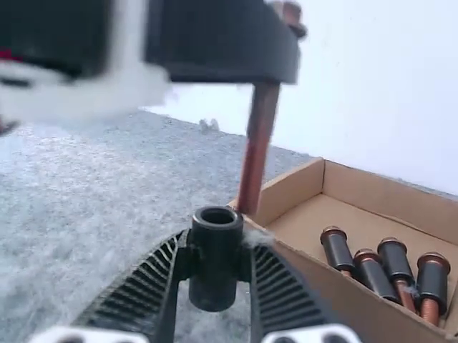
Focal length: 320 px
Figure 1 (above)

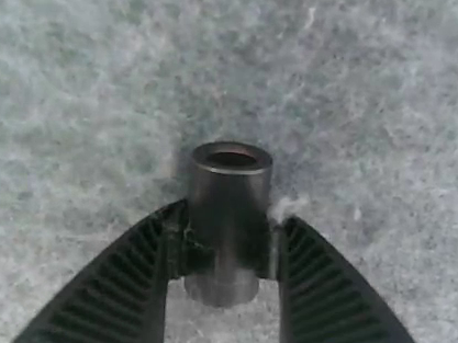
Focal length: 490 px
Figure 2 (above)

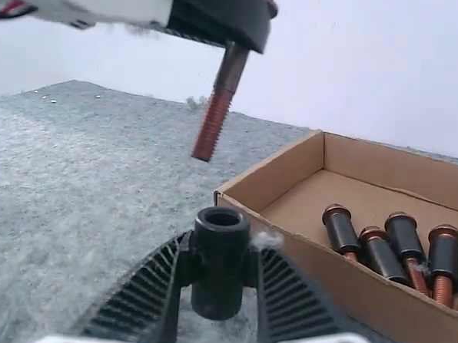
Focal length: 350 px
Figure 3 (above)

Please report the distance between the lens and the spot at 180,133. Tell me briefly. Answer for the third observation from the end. 50.4 centimetres.
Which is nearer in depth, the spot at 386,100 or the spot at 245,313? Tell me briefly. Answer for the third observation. The spot at 245,313, it seems.
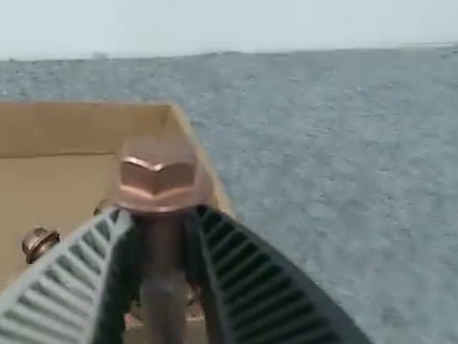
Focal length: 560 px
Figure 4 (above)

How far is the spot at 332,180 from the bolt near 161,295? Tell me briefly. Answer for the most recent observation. Roughly 29.7 centimetres.
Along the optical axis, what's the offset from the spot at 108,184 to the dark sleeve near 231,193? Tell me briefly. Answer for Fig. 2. Approximately -2.1 centimetres.
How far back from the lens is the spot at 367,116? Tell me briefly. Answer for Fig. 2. 11.8 centimetres, roughly.
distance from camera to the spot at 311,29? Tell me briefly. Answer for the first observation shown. Somewhere near 40.1 centimetres.
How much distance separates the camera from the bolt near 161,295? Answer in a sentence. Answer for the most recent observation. I'd say 11.8 centimetres.
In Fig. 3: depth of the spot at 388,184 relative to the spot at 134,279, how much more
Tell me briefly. Roughly 20.5 centimetres farther from the camera.
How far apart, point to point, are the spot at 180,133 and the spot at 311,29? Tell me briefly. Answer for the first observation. Approximately 23.8 centimetres.
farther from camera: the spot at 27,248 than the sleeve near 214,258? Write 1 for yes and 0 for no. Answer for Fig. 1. 1
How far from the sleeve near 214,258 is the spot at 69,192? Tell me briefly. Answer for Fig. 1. Close to 25.5 centimetres.
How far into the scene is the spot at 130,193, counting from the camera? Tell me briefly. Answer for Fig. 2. 12.8 centimetres, roughly.
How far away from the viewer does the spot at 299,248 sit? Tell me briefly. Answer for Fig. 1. Roughly 25.6 centimetres from the viewpoint.
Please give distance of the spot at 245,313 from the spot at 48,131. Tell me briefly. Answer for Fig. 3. Around 36.7 centimetres.
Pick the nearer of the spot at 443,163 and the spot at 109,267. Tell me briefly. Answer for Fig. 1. Should be the spot at 109,267.
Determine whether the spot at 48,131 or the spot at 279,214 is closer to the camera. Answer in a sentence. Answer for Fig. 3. The spot at 279,214 is nearer the lens.
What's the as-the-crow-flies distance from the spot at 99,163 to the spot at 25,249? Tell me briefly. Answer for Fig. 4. Straight line: 9.1 centimetres.
